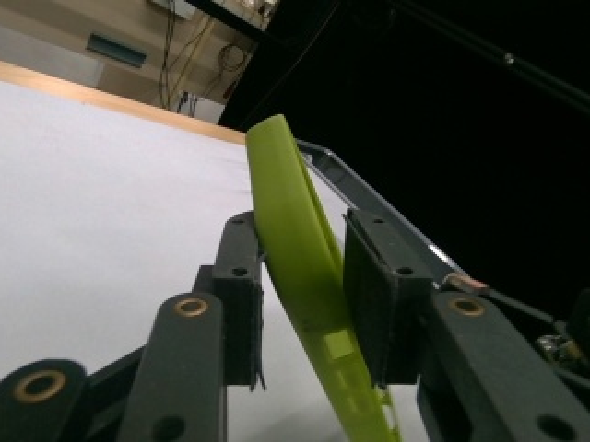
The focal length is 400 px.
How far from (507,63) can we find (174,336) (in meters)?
1.311

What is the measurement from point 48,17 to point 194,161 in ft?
3.834

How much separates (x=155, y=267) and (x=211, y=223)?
95mm

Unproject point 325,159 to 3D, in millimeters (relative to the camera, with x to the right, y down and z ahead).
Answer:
(36, -76, 494)

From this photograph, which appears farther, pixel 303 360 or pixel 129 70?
pixel 129 70

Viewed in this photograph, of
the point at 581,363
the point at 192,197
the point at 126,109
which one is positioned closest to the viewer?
the point at 581,363

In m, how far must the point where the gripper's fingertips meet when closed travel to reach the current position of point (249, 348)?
0.039

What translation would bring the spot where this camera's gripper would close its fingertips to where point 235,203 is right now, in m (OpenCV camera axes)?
(-0.063, -0.025, 0.294)

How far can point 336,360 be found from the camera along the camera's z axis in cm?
11.3

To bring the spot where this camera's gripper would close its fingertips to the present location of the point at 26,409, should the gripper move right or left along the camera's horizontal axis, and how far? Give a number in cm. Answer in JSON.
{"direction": "left", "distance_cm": 3.5}

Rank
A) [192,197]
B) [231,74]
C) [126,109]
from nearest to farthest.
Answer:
[192,197] < [126,109] < [231,74]

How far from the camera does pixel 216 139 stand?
1.735ft

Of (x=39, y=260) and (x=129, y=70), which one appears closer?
(x=39, y=260)

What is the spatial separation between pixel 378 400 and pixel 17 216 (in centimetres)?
22.3

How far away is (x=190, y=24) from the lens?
148.1cm

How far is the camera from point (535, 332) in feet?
0.691

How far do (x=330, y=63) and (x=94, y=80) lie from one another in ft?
4.287

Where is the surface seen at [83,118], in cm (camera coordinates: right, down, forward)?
(-19.9, -9.7, 36.2)

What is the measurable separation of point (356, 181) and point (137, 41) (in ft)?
4.227

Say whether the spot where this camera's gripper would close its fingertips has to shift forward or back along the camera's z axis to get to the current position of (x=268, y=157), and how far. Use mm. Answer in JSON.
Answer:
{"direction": "forward", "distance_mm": 23}

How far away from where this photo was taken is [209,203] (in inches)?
14.78

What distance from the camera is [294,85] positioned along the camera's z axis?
1506 millimetres

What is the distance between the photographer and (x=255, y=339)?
3.20 inches

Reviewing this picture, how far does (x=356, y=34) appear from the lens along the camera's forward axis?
147.4 centimetres

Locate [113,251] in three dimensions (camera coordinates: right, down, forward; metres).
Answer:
(-0.118, 0.020, 0.250)

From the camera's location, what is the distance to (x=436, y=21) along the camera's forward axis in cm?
126.6

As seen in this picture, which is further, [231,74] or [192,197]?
[231,74]
